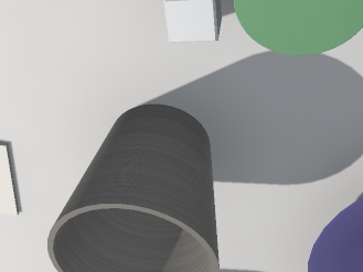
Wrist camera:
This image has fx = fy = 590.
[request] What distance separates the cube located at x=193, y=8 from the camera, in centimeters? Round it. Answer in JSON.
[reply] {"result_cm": 26}
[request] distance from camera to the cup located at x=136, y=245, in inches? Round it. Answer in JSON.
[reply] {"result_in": 13}
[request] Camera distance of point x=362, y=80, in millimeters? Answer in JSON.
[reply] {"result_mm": 301}
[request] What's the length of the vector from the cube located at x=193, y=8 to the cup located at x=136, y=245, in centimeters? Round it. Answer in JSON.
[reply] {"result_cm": 14}
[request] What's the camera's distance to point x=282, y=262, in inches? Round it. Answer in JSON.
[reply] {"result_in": 16}
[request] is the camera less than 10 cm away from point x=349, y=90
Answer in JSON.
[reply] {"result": false}
